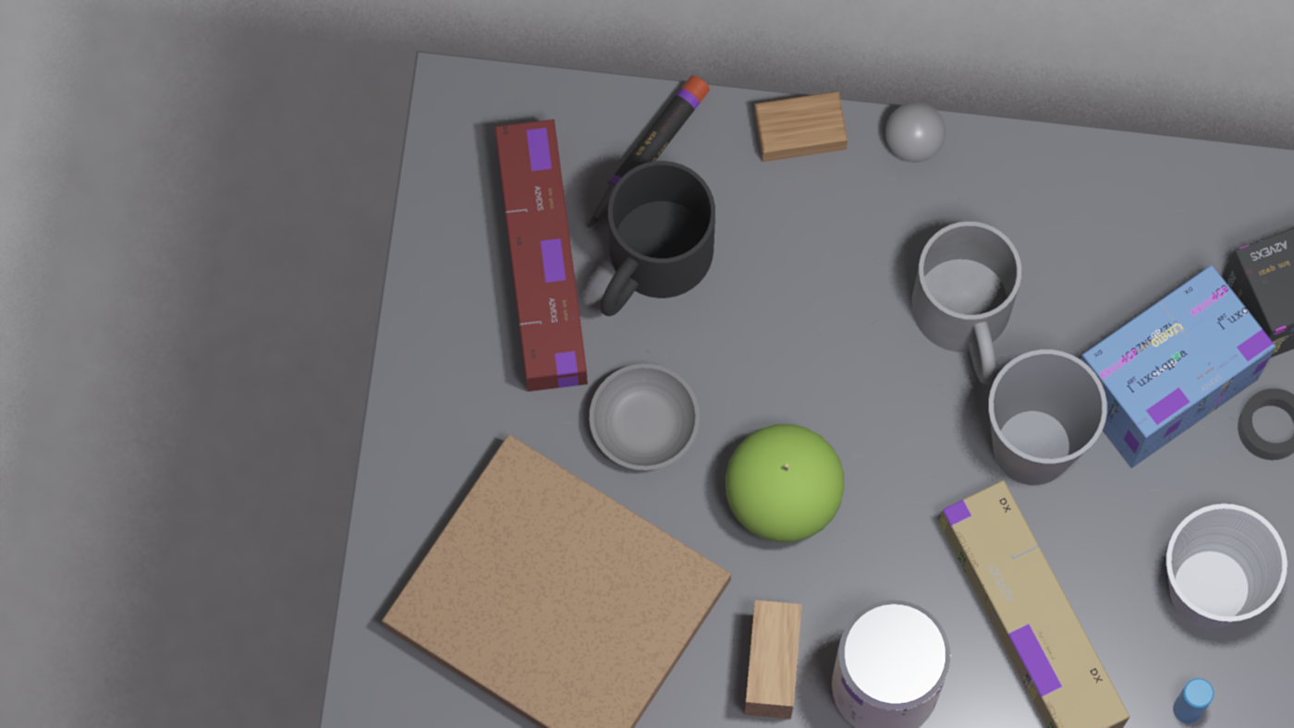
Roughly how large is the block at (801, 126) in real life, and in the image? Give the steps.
Physical size ~ 6.1 cm
Edges: (758, 133), (843, 120)
Apparent size = sqrt((843 - 758)**2 + (133 - 120)**2) = 86 px
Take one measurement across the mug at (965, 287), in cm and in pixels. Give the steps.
Physical size ~ 9.6 cm
Edges: (949, 350), (982, 223)
Apparent size = sqrt((982 - 949)**2 + (350 - 223)**2) = 131 px
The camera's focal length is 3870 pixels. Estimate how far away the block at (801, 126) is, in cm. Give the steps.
Distance = focal length * physical size / apparent size = 3870 * 6.1 / 86 = 274.5 cm
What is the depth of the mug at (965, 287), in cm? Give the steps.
Distance = focal length * physical size / apparent size = 3870 * 9.6 / 131 = 283.6 cm
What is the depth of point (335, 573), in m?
3.38
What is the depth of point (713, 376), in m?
2.72
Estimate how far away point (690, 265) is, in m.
2.68
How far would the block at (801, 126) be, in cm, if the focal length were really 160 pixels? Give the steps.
Distance = focal length * physical size / apparent size = 160 * 6.1 / 86 = 11.3 cm
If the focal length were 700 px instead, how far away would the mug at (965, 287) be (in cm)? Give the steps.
Distance = focal length * physical size / apparent size = 700 * 9.6 / 131 = 51.3 cm
